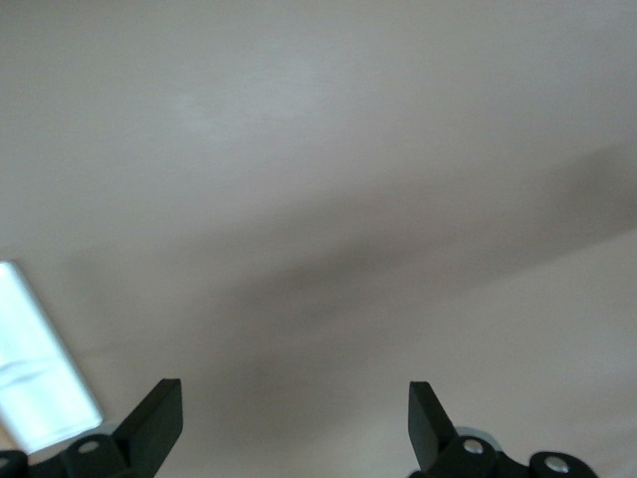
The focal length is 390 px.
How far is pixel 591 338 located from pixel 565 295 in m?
0.09

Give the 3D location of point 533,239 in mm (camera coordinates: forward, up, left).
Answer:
(510, 5, -283)

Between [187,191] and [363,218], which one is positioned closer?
[187,191]

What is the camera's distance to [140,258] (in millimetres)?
463

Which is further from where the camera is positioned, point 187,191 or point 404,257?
point 404,257

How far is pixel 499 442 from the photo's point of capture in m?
0.58

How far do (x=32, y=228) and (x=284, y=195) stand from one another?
0.963ft

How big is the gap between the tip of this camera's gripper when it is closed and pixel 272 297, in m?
0.33

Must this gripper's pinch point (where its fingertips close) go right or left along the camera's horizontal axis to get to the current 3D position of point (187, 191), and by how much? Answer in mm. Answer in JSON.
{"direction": "left", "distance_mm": 147}

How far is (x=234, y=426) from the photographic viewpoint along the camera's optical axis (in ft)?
1.73

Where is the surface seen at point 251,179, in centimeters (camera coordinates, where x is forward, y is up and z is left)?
(45.6, 7.5, 8.3)

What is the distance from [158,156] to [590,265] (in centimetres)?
58.0

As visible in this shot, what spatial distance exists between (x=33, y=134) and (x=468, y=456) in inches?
20.06

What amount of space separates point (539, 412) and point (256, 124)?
57.8cm

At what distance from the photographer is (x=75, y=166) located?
43.2 centimetres

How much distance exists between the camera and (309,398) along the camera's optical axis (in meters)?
0.53

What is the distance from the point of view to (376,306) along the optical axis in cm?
50.9

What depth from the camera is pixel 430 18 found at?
1.427ft

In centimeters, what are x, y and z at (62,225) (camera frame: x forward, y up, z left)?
(44.5, 2.1, 30.2)

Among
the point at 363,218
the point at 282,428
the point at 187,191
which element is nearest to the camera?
the point at 187,191

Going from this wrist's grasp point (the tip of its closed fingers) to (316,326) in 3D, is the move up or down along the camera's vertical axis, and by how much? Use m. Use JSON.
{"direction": "down", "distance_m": 0.046}

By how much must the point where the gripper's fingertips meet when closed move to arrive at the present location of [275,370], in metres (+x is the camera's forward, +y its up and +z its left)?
(0.351, -0.108, 0.052)

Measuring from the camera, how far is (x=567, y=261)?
52.3 centimetres

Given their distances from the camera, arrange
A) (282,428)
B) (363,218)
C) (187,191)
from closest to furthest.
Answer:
(187,191)
(363,218)
(282,428)

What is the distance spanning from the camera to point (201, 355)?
1.637ft

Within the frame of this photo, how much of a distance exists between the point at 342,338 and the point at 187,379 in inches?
8.33

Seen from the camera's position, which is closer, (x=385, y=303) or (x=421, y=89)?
(x=421, y=89)
